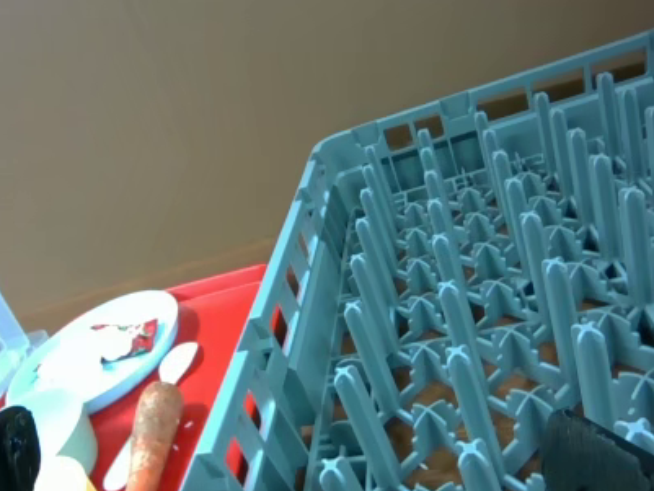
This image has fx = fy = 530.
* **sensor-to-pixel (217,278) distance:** 22.4 inches.
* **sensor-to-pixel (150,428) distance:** 14.5 inches.
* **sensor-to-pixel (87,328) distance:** 21.3 inches.
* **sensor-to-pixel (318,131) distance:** 23.2 inches.
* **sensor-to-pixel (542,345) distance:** 13.4 inches.
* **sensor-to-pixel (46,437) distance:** 14.5 inches.
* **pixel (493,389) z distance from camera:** 12.5 inches.
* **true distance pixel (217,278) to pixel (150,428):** 8.8 inches.
